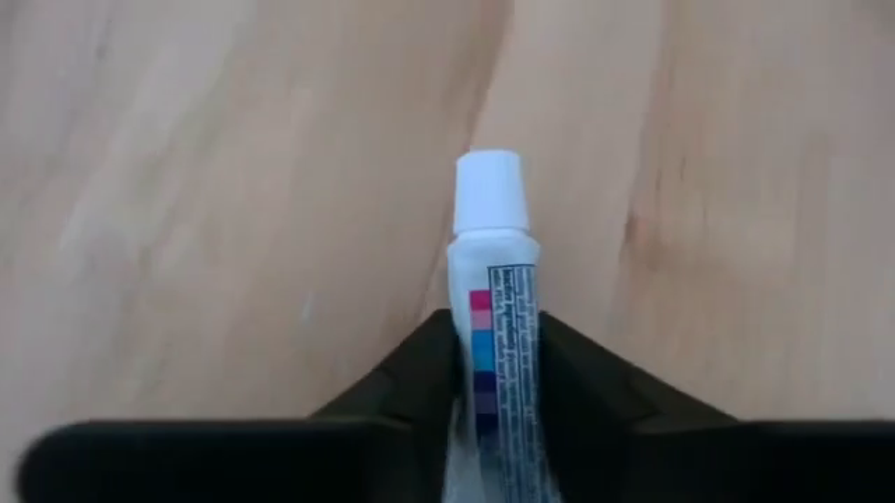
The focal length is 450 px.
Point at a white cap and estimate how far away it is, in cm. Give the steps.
Pixel: (490, 200)
Edge pixels: (487, 149), (491, 228)
Size in the image = sqrt((491 - 487)^2 + (228 - 149)^2) = 79 px
Real size ≈ 1.7 cm
Distance from the camera = focal length * real size / size in the image = 450 * 1.7 / 79 = 9.7 cm
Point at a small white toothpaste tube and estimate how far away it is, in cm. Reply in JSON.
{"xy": [492, 250], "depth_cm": 8.7}
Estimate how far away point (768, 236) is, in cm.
11.9
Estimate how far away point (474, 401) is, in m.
0.085
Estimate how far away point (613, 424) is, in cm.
6.0
